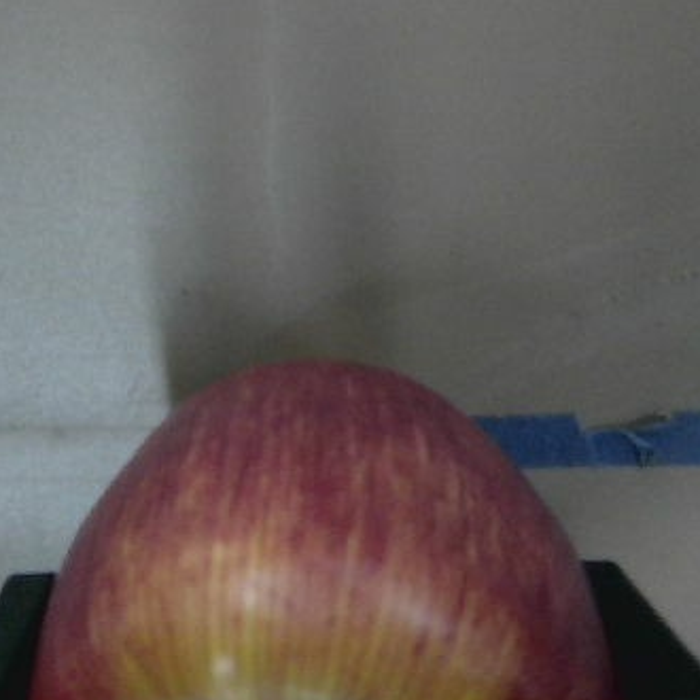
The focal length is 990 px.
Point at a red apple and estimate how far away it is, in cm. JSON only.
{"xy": [317, 571], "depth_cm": 12.3}
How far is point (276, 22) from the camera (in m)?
0.16
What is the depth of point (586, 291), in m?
0.17
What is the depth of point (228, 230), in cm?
17.1
